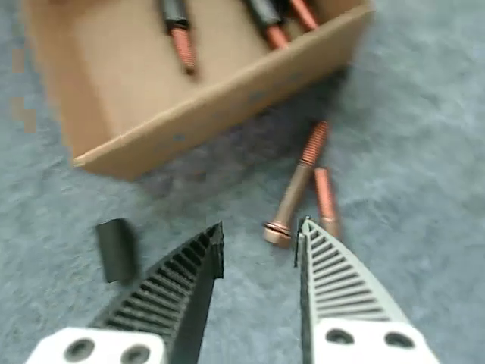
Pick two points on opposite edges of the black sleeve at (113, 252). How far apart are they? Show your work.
Physical size ≈ 2.1 cm
Endpoints: (100, 255), (136, 248)
Size in the image = √((136 - 100)² + (255 - 248)²) = 37 px
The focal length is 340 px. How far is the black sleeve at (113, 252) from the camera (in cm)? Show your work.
Distance from the camera = focal length × physical size / size in the image = 340 × 2.1 / 37 = 19.3 cm
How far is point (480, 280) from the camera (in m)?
0.172
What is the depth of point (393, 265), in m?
0.180
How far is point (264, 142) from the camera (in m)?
0.202
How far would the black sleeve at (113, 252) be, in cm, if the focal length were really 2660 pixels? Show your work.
Distance from the camera = focal length × physical size / size in the image = 2660 × 2.1 / 37 = 151.0 cm
